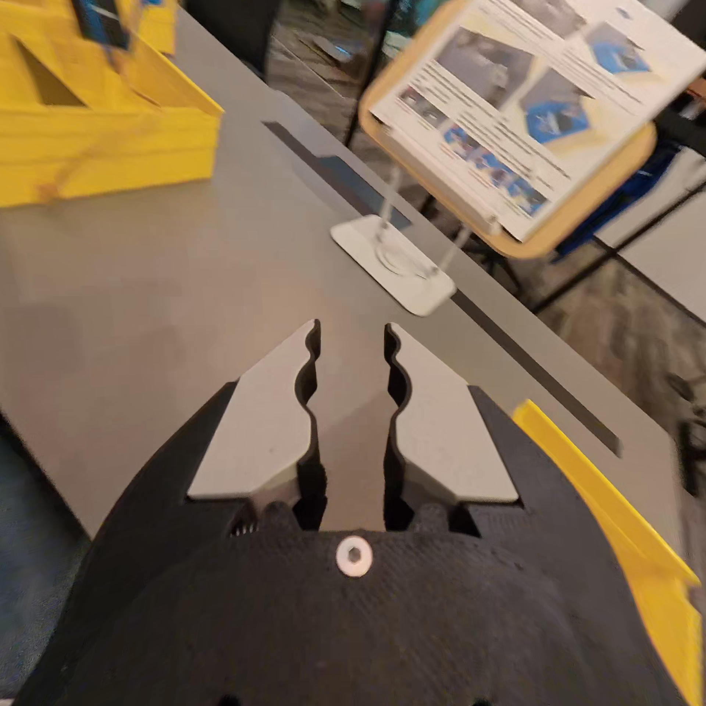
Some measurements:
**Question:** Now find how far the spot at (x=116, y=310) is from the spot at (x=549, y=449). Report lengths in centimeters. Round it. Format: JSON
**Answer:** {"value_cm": 50}

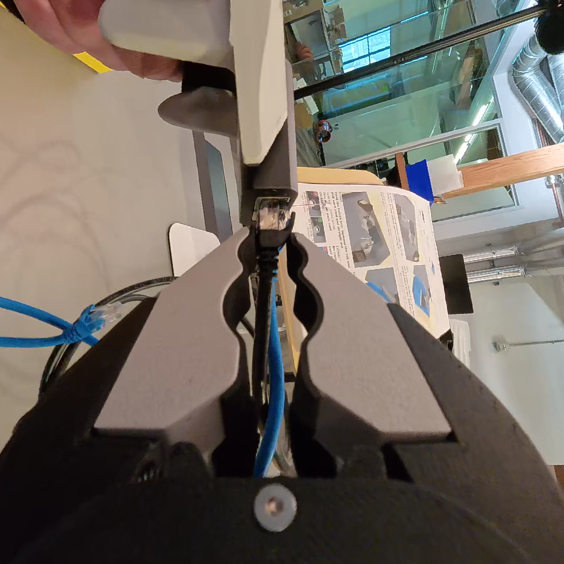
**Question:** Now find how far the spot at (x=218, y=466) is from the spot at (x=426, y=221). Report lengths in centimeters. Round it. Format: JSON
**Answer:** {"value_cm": 72}

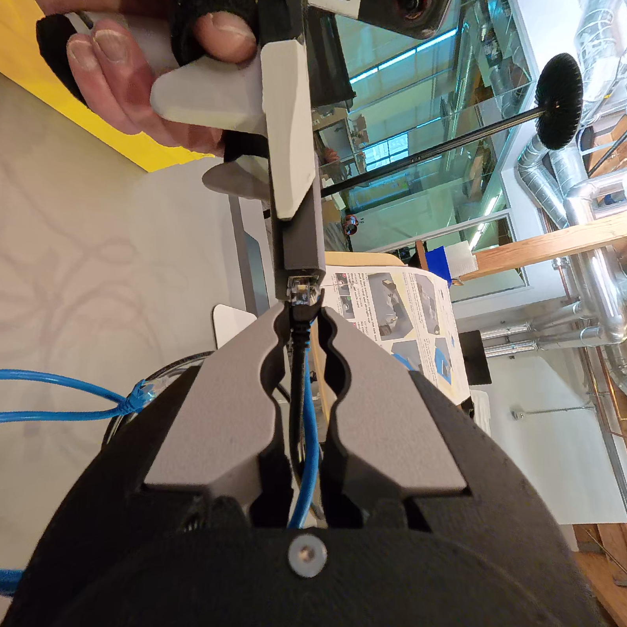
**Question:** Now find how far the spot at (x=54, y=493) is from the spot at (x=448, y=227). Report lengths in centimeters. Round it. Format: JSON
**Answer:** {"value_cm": 447}

